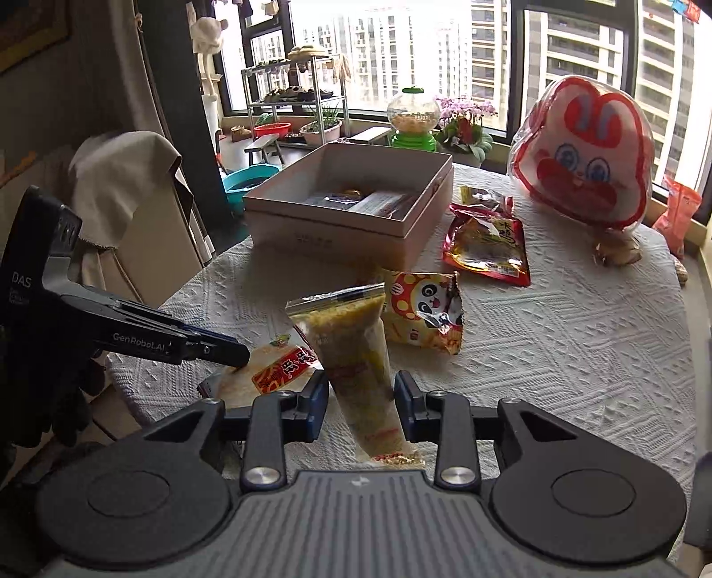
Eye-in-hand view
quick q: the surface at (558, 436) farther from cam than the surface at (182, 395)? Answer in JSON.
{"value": false}
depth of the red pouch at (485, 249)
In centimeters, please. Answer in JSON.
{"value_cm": 33.8}
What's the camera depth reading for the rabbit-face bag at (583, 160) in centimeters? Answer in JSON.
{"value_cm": 33.5}
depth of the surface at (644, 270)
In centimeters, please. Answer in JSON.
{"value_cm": 31.0}
